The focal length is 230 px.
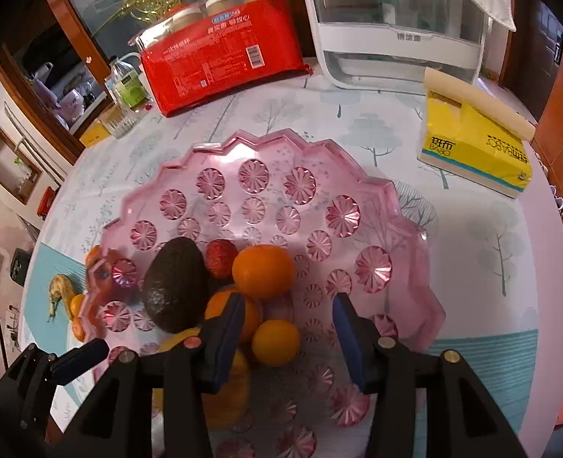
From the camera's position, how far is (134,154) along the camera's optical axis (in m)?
0.371

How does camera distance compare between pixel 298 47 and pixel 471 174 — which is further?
pixel 298 47

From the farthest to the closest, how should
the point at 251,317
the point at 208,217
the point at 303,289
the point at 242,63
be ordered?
the point at 242,63 → the point at 208,217 → the point at 303,289 → the point at 251,317

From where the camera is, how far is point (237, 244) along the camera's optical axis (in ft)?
0.679

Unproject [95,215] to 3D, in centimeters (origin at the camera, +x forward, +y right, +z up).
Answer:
(32.1, -34.3, 2.9)

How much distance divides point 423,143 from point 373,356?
0.689ft

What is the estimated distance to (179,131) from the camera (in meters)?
0.354

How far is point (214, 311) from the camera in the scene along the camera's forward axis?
0.489ft

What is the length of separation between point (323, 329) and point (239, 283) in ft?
0.223

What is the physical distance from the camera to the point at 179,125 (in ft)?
1.203

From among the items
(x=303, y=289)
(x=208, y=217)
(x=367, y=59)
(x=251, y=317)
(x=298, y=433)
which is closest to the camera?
(x=298, y=433)

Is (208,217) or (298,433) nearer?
(298,433)

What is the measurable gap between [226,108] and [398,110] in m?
0.270

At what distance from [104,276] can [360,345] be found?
8.63 inches

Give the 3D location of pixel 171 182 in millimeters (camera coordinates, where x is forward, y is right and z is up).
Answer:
(199, -104, 45)

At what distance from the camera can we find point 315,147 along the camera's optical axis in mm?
160

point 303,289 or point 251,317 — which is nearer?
point 251,317

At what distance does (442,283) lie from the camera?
0.153 meters

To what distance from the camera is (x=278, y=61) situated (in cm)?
31.7

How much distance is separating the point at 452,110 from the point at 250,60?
1.035 feet

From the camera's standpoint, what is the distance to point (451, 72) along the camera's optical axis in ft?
0.664

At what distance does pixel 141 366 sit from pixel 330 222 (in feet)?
0.477

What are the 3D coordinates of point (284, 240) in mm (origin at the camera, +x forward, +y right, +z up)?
(191, 2, -10)
